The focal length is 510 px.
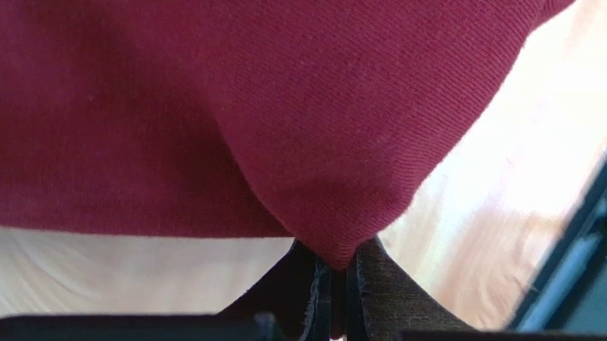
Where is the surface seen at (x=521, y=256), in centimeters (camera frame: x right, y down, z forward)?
(8.9, 3.5, 20.0)

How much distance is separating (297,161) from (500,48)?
0.051m

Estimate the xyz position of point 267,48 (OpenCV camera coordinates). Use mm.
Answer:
(-7, -25, 106)

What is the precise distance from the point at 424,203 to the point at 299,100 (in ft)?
0.252

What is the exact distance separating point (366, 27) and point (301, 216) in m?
0.046

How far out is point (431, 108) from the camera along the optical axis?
10.9cm

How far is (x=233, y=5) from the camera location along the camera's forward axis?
0.102 metres

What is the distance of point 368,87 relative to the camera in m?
0.106

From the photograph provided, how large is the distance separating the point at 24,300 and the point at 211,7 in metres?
0.100

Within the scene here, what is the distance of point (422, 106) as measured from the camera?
4.28 inches

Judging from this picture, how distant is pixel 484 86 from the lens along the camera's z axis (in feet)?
0.360

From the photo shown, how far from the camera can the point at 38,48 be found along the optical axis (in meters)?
0.106

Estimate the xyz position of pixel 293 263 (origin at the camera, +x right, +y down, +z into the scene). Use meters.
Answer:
(-0.002, 0.018, 0.101)

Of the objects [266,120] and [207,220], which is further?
[207,220]

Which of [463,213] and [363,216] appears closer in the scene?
[363,216]

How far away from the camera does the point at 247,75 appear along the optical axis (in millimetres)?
109

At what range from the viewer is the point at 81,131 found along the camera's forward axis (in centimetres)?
11.7

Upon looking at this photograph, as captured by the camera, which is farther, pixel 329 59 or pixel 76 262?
pixel 76 262

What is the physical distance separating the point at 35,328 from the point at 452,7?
0.307 ft

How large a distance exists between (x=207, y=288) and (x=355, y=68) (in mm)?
91

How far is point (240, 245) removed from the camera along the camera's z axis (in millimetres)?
157

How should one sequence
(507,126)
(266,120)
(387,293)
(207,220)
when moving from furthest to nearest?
1. (507,126)
2. (207,220)
3. (266,120)
4. (387,293)

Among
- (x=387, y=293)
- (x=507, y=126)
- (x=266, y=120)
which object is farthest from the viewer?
(x=507, y=126)
